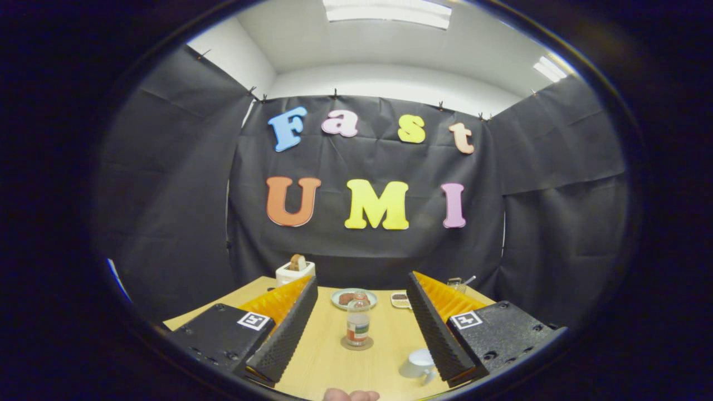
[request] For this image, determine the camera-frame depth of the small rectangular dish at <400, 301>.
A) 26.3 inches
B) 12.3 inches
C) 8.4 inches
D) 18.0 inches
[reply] A
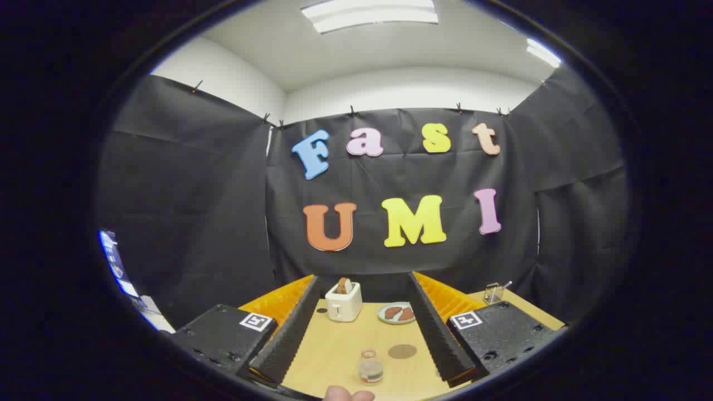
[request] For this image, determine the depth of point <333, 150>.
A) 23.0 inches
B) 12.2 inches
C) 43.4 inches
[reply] C
